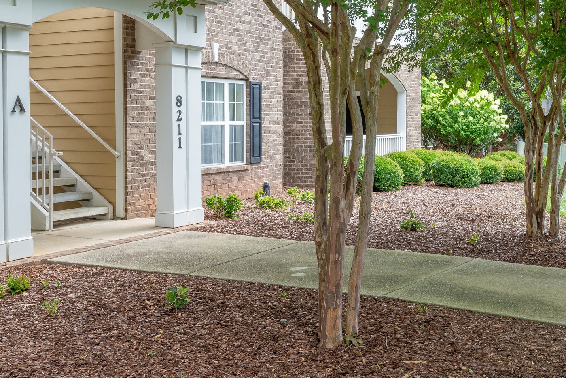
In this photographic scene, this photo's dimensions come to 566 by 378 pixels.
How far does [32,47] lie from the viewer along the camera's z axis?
461 inches

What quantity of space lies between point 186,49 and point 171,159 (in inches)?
65.1

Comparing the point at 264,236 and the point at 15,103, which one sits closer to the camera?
the point at 15,103

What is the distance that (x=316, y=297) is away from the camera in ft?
20.8

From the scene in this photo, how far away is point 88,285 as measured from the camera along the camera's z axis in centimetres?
693

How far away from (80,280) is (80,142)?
4.76 meters

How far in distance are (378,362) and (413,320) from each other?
1039mm

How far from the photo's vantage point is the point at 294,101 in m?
15.9

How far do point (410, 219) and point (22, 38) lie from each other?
20.8 feet

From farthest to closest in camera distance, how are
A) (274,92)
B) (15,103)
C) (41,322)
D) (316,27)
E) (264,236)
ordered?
(274,92) > (264,236) > (15,103) > (41,322) > (316,27)

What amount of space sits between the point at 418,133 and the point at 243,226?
37.2 feet

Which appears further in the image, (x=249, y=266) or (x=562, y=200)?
(x=562, y=200)

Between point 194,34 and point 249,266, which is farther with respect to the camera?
point 194,34

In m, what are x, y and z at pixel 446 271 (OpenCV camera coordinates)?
(1.77, 0.89, 7.58)

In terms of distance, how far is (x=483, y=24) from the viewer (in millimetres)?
8887

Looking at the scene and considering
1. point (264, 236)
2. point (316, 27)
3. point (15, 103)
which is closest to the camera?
point (316, 27)

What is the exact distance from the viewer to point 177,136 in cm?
1028

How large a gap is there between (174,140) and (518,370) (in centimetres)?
675

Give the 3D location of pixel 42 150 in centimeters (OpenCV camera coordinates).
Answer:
(-368, -59, 1084)

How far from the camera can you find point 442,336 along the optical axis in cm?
523

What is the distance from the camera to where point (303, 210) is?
12.6 metres

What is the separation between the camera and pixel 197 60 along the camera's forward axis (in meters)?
10.6

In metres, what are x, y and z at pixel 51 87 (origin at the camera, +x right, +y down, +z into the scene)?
(-3.82, -1.67, 11.66)
